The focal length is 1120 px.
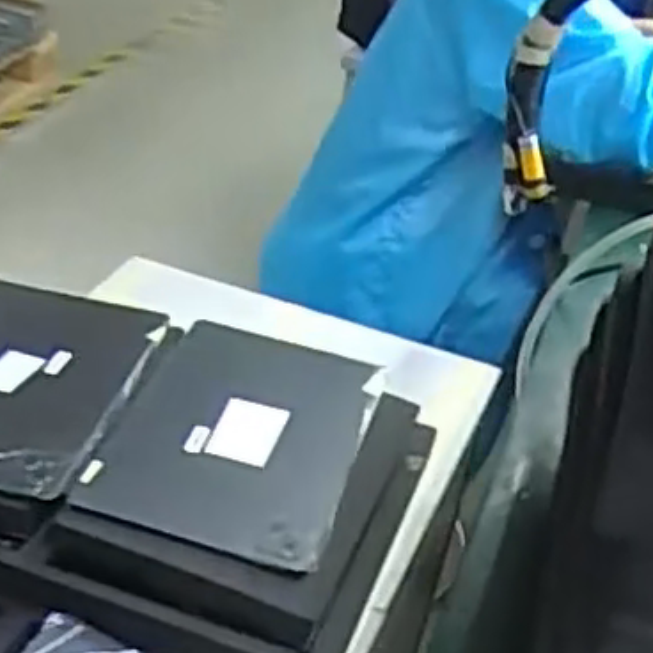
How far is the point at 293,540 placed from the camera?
722 mm

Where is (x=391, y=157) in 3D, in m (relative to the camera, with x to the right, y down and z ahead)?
(0.073, -0.194, 1.337)

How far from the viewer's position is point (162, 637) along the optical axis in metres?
0.69

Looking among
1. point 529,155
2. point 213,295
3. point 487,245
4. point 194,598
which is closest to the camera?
point 194,598

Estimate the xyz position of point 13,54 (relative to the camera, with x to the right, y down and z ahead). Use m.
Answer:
(-0.689, -0.596, 2.491)

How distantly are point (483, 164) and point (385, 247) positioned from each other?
148 mm

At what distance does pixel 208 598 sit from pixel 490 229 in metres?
0.76

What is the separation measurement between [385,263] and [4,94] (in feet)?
4.81

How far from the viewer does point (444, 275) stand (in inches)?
54.64

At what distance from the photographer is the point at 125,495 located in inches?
28.60

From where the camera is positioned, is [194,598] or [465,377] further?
[465,377]

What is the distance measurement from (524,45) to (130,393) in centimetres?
48.8

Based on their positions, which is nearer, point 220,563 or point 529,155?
point 220,563

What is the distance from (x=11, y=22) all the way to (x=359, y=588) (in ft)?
7.01

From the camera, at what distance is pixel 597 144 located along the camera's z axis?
3.998 ft

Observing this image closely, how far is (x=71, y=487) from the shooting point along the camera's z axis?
0.72m

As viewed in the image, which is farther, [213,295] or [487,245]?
[487,245]

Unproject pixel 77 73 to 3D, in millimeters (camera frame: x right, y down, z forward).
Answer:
(-615, -620, 2801)

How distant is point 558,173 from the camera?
128.6 cm

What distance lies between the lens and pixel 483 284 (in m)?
1.39

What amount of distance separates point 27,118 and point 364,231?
58.60 inches

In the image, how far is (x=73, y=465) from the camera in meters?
0.75

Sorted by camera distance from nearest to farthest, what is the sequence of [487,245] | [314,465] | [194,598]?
[194,598]
[314,465]
[487,245]
